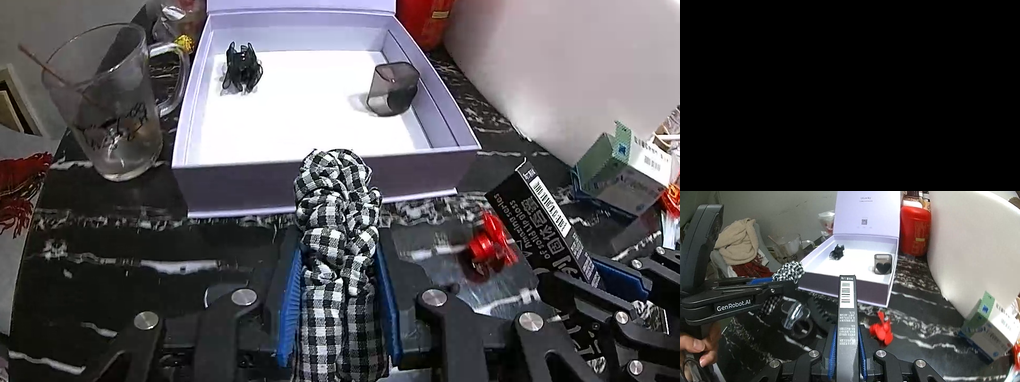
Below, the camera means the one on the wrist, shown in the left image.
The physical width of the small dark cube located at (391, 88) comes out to 46 mm.
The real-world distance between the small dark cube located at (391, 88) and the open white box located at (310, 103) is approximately 83 mm.
